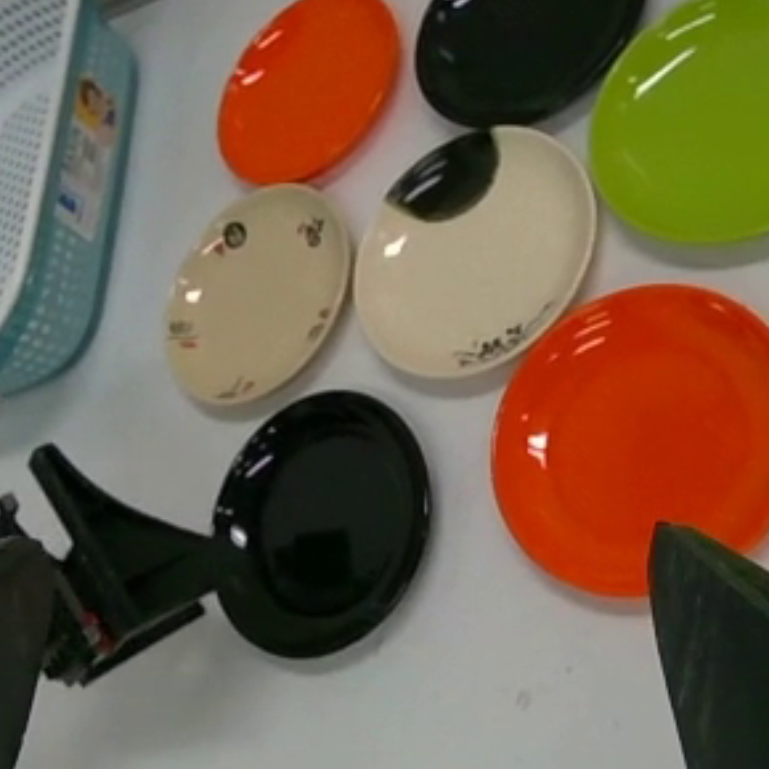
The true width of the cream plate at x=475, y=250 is 5.9 in.
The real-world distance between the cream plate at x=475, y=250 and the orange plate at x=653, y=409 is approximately 5.9 in.
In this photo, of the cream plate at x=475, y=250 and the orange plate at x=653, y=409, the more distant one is the cream plate.
